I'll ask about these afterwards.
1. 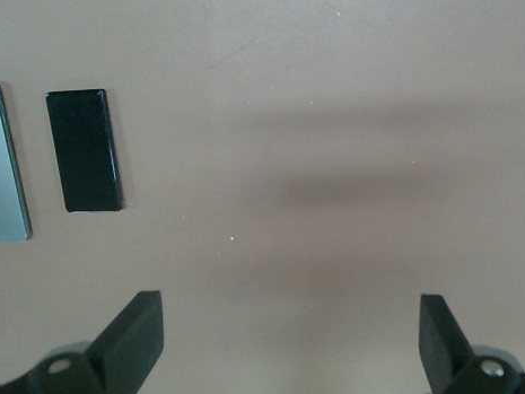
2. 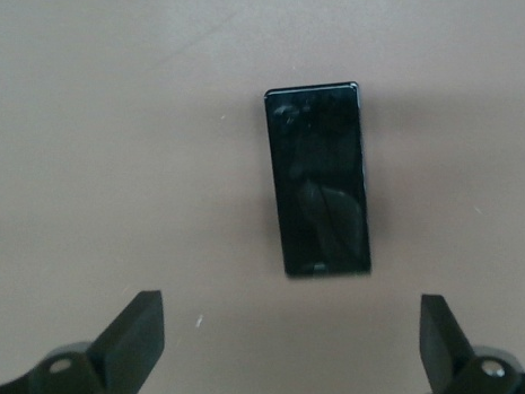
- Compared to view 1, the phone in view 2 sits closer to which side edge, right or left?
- right
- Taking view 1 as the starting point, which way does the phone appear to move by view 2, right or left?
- right
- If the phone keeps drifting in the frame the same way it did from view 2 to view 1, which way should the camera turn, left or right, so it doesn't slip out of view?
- left
